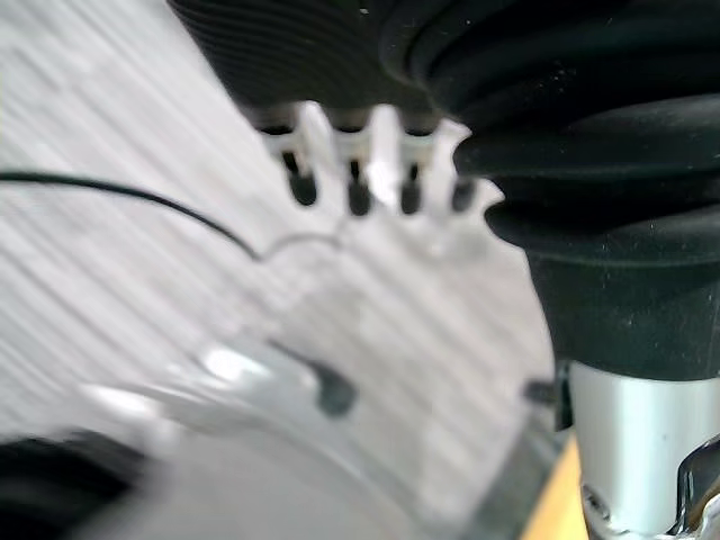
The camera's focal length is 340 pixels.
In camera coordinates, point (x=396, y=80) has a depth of 78 mm.
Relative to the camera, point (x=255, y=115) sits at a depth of 98 mm.
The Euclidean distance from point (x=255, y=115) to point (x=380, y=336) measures 551 mm.
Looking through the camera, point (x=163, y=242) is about 530 mm away.
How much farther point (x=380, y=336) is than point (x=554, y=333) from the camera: 555 mm.
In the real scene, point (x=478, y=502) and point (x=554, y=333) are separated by 693 mm, point to point.
